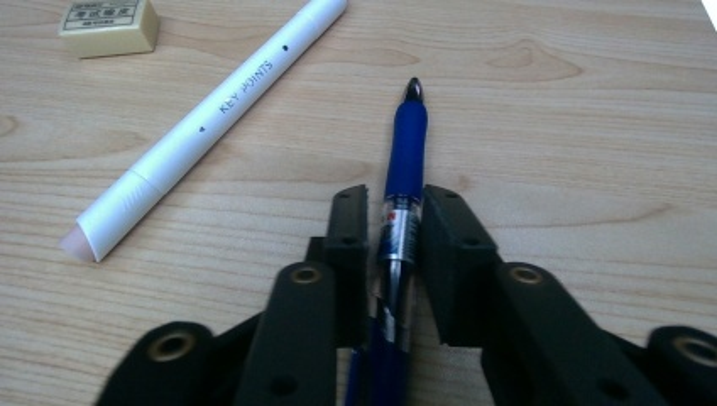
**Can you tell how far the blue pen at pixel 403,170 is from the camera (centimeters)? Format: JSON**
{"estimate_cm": 9.9}

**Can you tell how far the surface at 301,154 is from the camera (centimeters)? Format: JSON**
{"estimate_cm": 13.1}

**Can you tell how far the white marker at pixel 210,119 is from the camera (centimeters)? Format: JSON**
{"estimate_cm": 12.5}

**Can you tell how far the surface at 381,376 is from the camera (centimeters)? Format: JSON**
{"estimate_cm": 7.6}

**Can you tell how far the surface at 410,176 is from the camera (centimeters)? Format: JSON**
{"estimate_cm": 9.7}

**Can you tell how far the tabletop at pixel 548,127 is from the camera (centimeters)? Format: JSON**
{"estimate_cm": 13.6}

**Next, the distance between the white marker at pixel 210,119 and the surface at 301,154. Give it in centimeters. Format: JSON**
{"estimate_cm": 3.3}

